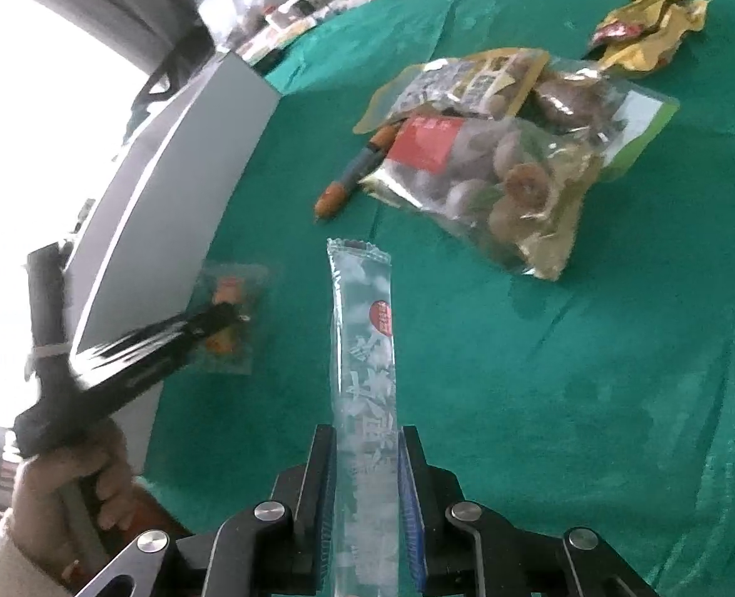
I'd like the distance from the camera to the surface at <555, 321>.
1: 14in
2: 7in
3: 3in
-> 2
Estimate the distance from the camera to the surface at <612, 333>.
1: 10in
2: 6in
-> 2
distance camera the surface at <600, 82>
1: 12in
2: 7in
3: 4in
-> 2
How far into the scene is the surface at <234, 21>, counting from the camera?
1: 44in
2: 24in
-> 1
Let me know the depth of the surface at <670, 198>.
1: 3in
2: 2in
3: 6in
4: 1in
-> 3
